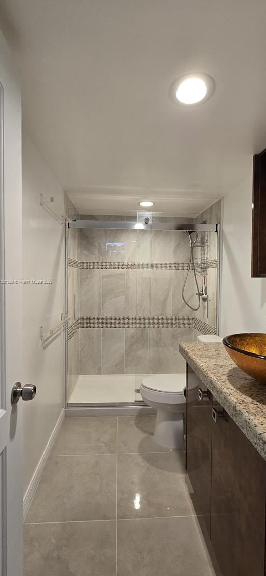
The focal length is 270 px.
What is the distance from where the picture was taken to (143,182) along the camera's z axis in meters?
2.34

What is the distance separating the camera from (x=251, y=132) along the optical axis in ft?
4.91

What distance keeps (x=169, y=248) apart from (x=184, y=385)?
1380 millimetres

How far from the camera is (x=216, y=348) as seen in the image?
164 centimetres

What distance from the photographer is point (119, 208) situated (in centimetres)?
312

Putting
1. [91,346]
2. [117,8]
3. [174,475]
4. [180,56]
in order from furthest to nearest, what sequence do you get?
[91,346], [174,475], [180,56], [117,8]

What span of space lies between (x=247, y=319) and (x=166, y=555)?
1.53 m

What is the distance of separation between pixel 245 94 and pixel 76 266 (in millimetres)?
2308

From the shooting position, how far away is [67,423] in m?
2.58

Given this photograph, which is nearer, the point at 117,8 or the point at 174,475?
the point at 117,8

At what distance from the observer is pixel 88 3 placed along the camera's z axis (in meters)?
0.78

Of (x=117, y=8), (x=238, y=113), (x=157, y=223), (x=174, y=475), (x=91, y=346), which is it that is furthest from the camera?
(x=91, y=346)

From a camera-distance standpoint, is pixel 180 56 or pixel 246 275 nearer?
pixel 180 56

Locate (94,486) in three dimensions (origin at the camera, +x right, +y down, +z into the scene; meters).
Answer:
(-0.25, 1.30, 1.79)

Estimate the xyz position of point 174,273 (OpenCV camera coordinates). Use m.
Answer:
(0.45, -0.16, 2.91)

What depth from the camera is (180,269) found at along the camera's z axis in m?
2.91

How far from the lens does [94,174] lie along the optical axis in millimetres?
2180

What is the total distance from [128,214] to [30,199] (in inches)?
50.5

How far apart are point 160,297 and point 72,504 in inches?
73.3

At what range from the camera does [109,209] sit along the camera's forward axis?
270cm

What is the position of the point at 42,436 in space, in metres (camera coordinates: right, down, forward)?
(-0.64, 1.05, 1.93)

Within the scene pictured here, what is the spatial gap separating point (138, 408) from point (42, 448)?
107cm

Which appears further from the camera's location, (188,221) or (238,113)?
(188,221)
